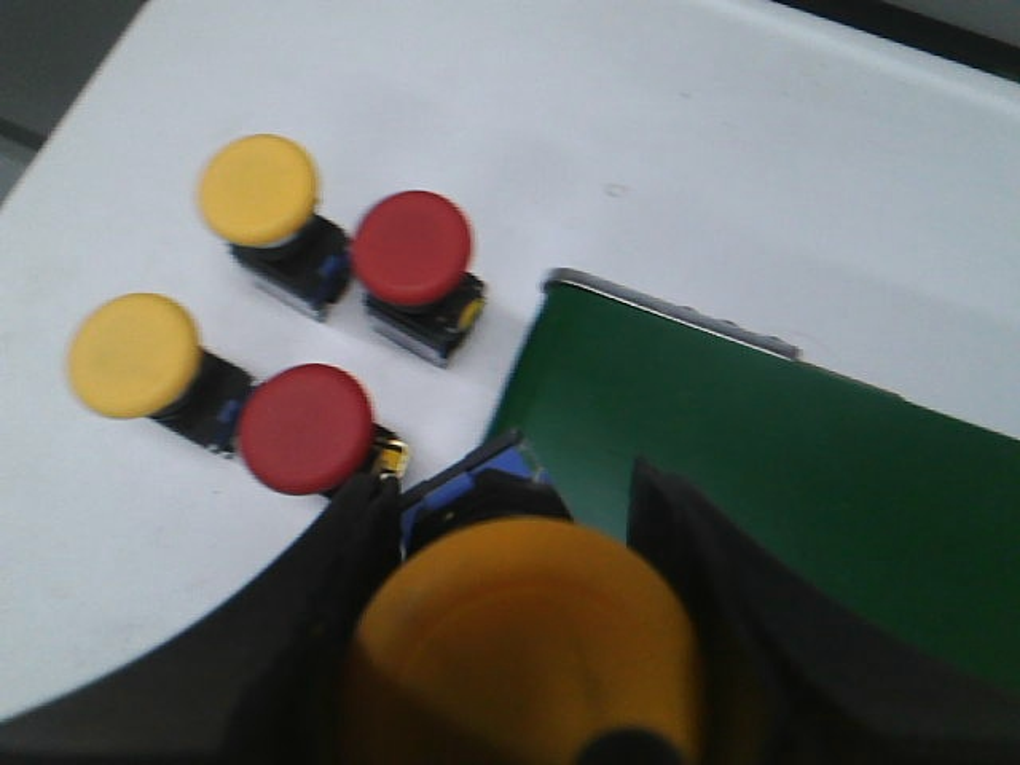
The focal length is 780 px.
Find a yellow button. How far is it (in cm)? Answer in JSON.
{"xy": [136, 354], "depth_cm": 22.8}
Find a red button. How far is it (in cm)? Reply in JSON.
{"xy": [306, 426], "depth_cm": 22.2}
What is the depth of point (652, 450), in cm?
22.8
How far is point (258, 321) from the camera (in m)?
0.310
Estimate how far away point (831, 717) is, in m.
0.065
